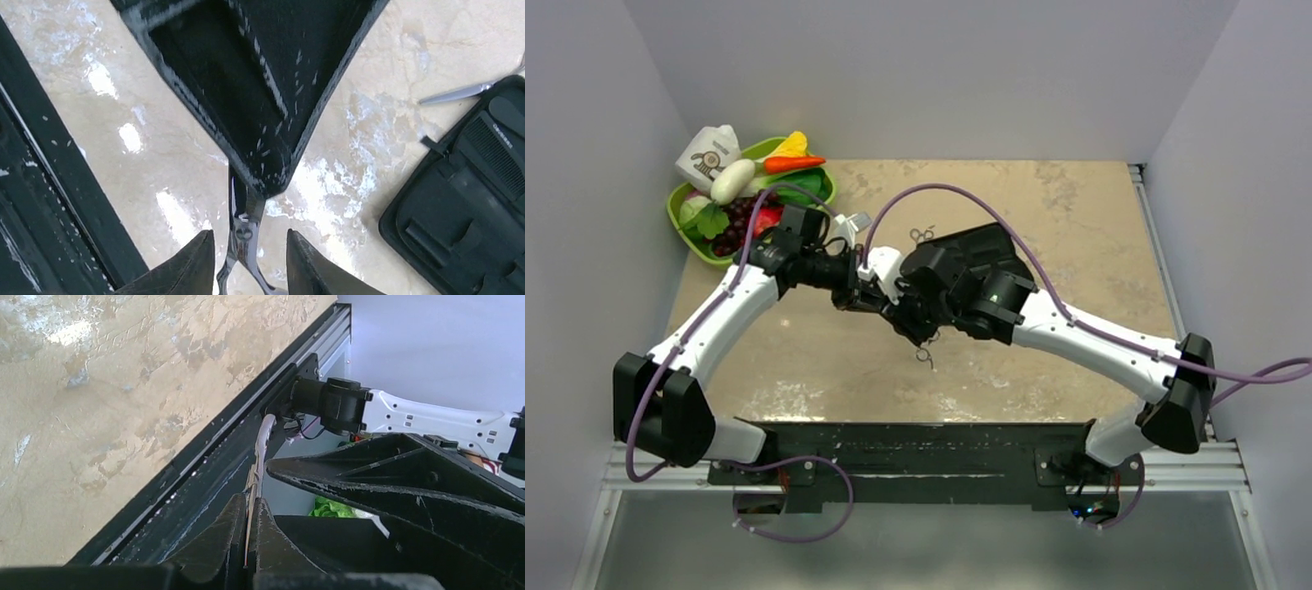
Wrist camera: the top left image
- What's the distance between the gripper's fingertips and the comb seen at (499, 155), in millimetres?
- 322 mm
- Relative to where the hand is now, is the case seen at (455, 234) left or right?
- right
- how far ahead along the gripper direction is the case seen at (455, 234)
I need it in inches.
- 4.2 in
